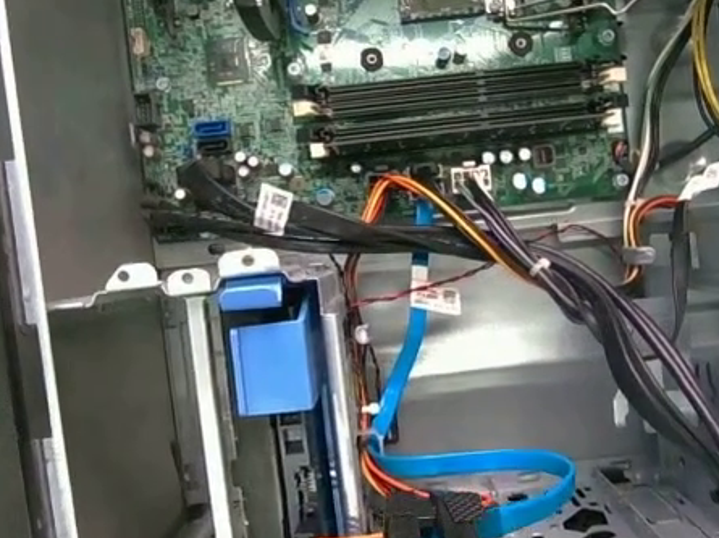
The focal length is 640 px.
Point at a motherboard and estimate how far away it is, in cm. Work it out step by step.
Pixel: (328, 37)
Endpoints: (130, 46), (619, 46)
Span in pixels = 619 - 130 = 489 px
True span ≈ 24.5 cm
Depth = focal length · true span / span in pixels = 640 · 24.5 / 489 = 32.1 cm
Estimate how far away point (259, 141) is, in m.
0.322
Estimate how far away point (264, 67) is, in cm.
32.0
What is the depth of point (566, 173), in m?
0.324
